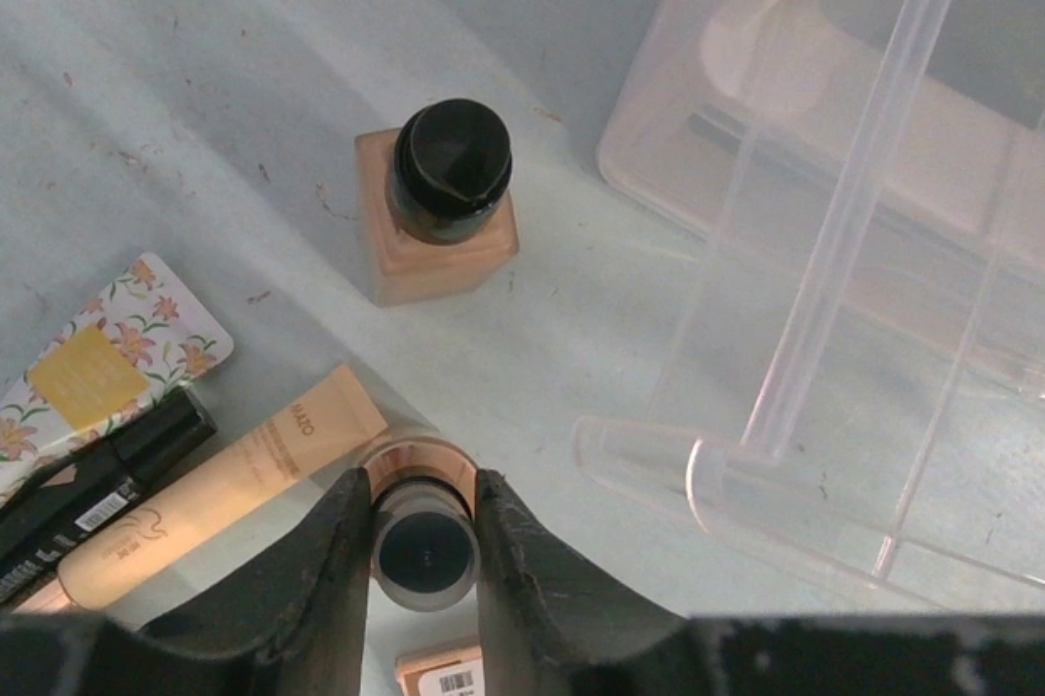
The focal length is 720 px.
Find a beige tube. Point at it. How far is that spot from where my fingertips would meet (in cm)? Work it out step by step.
Where the fingertips would meet: pixel (422, 484), depth ≈ 14.9 cm
Beige tube: pixel (218, 497), depth ≈ 20.0 cm
Forward = object depth - fingertip depth = 20.0 - 14.9 = 5.1 cm
Right of the fingertips ≈ -5.7 cm
Down from the fingertips ≈ 1.0 cm
Straight-line distance = √(forward² + right² + down²) = √(5.1² + (-5.7)² + 1.0²) = 7.7 cm
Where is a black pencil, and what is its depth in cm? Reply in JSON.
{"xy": [59, 502], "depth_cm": 19.5}
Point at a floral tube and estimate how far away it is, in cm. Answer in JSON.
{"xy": [51, 401], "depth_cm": 19.4}
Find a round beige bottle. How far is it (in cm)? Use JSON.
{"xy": [421, 549], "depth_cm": 12.8}
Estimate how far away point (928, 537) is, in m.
0.237
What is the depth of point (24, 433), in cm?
19.0
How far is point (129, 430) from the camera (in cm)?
20.0
